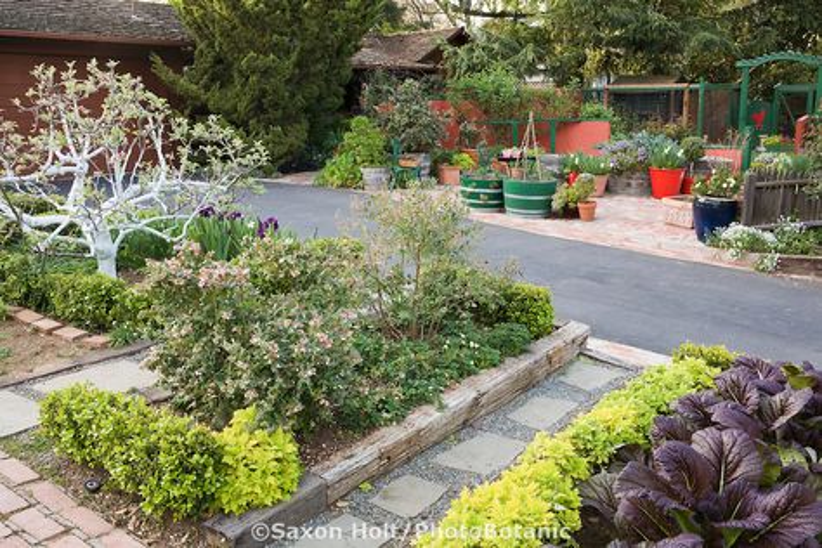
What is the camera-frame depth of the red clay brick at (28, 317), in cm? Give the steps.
Opposite edges: (13, 315), (43, 317)
Physical size across the view ≈ 23.3 cm
Apparent size = √((43 − 13)² + (317 − 315)²) = 30 px
Focal length ≈ 750 px
Distance from the camera = focal length × physical size / apparent size = 750 × 23.3 / 30 = 582.5 cm
